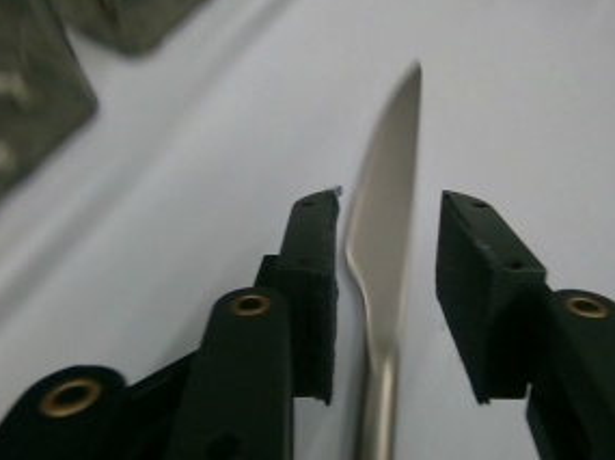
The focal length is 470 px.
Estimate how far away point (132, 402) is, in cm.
6.0
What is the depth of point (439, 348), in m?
0.146
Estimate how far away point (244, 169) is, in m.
0.172
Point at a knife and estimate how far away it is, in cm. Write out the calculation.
Pixel: (383, 197)
Opposite edges: (347, 259), (405, 263)
Size in pixels = √((405 - 347)² + (263 - 259)²) = 58 px
True size ≈ 2.0 cm
Depth = focal length × true size / size in pixels = 470 × 2.0 / 58 = 16.2 cm
